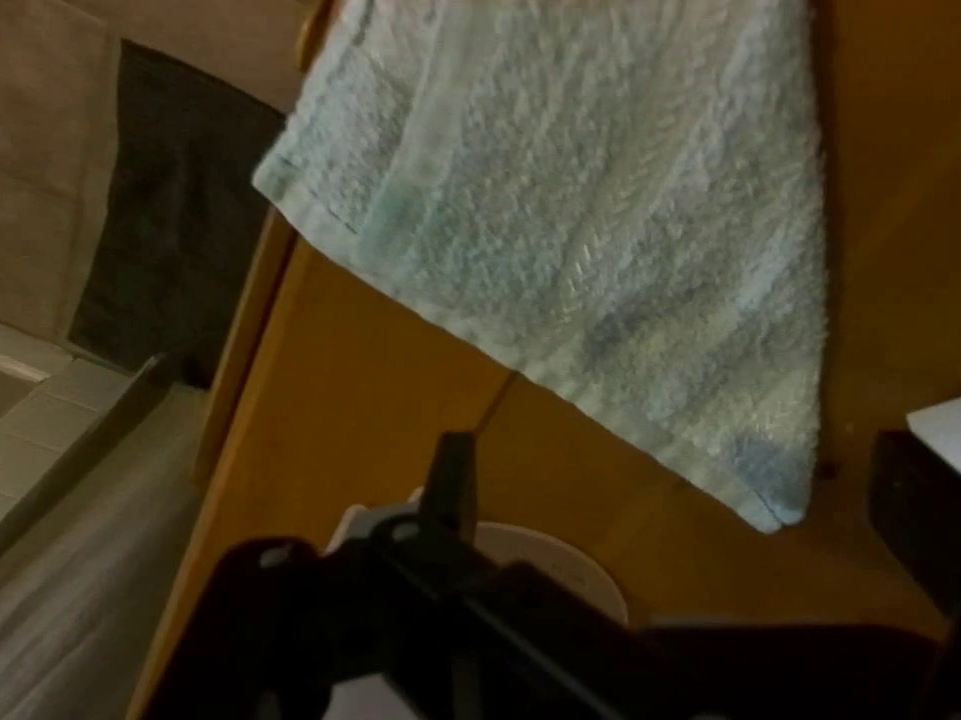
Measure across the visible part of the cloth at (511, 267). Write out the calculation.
Actual span ≈ 15.6 cm
Endpoints: (341, 267), (825, 267)
Span in the image = 825 - 341 = 484 px
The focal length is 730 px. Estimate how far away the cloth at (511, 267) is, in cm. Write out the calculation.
Distance from the camera = focal length * actual span / span in the image = 730 * 15.6 / 484 = 23.5 cm
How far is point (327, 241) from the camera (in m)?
0.236
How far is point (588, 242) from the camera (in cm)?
23.6
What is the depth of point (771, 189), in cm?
22.3
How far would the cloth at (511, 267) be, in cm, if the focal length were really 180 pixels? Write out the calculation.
Distance from the camera = focal length * actual span / span in the image = 180 * 15.6 / 484 = 5.8 cm
